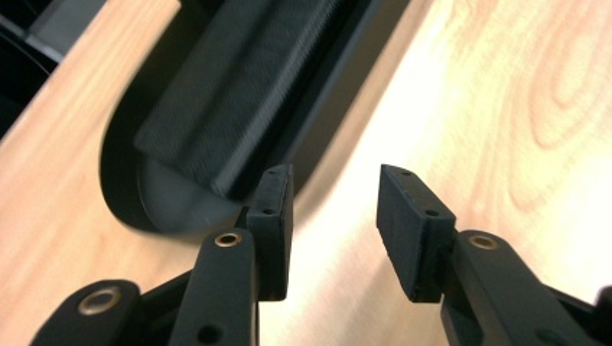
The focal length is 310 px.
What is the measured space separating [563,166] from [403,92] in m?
0.080

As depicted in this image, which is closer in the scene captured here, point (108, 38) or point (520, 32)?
point (520, 32)

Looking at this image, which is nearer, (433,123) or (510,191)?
(510,191)

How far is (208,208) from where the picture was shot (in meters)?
0.194

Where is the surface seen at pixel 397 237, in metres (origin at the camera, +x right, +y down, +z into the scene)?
(0.026, 0.018, 0.089)

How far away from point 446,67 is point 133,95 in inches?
8.13

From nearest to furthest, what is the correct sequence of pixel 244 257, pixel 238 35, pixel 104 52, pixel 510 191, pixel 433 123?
pixel 244 257 < pixel 510 191 < pixel 433 123 < pixel 238 35 < pixel 104 52

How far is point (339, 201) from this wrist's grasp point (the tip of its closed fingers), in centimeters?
4.9

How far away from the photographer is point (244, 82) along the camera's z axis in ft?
0.618

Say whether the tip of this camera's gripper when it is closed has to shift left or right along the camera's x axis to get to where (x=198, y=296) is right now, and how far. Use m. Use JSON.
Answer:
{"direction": "left", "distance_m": 0.028}

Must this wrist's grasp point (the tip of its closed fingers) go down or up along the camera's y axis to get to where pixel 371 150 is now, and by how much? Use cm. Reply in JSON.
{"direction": "up", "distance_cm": 1.9}

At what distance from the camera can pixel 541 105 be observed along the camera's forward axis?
14.1 centimetres

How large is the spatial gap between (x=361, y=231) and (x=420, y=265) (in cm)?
7.4

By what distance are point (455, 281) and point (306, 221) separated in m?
0.099

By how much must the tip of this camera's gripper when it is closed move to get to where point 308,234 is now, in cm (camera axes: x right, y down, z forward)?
(-0.9, 2.4, 4.8)

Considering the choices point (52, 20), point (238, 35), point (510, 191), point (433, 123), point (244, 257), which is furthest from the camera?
point (52, 20)

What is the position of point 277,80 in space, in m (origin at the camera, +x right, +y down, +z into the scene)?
(-0.016, -0.054, 0.180)

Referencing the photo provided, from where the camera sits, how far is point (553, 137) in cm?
13.4

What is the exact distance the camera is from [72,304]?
5.3cm

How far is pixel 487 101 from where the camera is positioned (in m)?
0.151

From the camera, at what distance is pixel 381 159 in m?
0.161

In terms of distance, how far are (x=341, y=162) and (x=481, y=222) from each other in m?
0.072

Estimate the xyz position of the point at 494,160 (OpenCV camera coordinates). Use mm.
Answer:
(85, -6, 140)

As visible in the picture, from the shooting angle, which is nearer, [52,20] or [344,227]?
[344,227]

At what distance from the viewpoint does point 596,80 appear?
13.6 centimetres

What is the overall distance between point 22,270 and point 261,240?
270 millimetres

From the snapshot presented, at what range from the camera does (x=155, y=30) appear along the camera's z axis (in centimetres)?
30.3
